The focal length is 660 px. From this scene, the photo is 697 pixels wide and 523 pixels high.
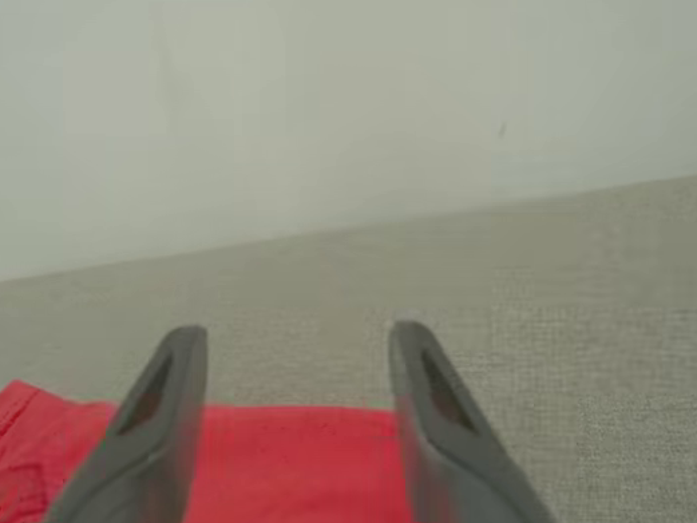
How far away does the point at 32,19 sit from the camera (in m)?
0.616

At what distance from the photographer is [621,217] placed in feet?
1.119

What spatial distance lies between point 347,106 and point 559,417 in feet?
1.304

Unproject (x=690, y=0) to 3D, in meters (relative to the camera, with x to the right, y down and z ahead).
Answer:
(0.232, -0.176, 0.465)

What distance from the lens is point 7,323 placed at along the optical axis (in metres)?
0.464

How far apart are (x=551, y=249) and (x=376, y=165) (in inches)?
11.02

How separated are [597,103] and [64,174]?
52.1 centimetres

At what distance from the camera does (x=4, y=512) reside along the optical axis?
0.237 meters

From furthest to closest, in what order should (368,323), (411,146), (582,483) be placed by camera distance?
(411,146) > (368,323) > (582,483)

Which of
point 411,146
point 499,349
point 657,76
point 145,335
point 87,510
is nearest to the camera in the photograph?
point 87,510

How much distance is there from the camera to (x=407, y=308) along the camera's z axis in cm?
31.7

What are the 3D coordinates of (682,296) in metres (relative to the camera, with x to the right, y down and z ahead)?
(0.134, 0.014, 0.265)

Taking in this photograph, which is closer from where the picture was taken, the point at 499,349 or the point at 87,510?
the point at 87,510

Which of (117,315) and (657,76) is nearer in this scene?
(117,315)

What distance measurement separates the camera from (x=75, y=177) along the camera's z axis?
68.8cm

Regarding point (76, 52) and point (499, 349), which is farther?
point (76, 52)

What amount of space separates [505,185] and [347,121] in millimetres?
145

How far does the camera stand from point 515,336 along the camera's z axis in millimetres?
273

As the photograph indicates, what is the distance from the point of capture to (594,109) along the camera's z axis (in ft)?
1.689

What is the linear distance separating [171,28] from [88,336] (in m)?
0.308

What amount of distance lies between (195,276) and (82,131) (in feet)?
1.022

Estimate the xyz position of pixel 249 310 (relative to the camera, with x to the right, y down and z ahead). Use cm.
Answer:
(-5.5, 2.8, 36.4)

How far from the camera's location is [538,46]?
0.505 meters
